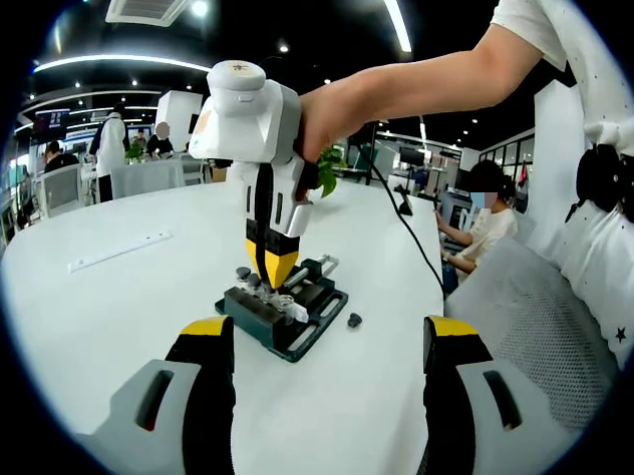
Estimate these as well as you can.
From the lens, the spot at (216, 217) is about 60 centimeters away.
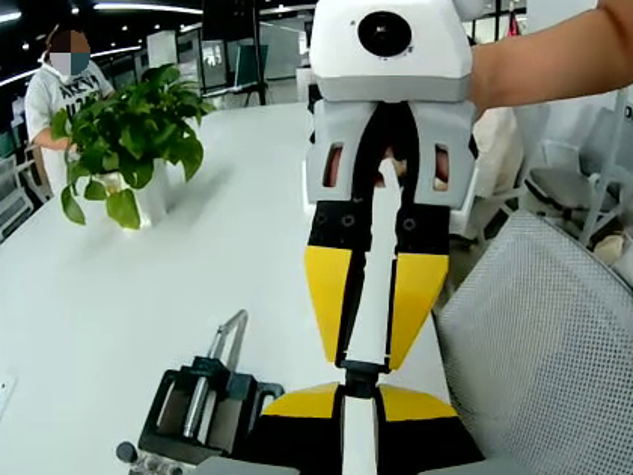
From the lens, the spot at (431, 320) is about 34 centimeters away.
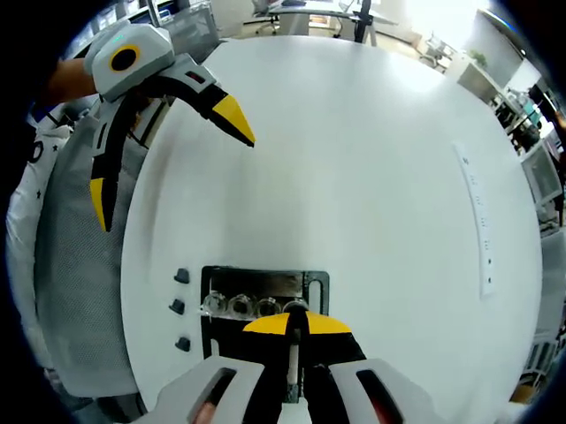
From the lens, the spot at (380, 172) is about 23 centimeters away.
